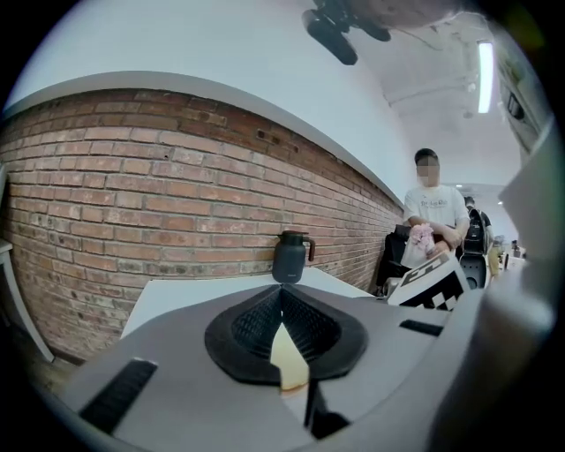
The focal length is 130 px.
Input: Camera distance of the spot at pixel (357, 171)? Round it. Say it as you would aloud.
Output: Ninety-two centimetres
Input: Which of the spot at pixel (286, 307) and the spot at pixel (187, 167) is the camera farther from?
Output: The spot at pixel (187, 167)
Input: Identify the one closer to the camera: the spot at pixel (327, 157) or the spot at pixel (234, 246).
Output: The spot at pixel (234, 246)
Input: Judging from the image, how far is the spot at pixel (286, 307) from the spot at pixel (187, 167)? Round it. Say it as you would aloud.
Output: Fifty centimetres
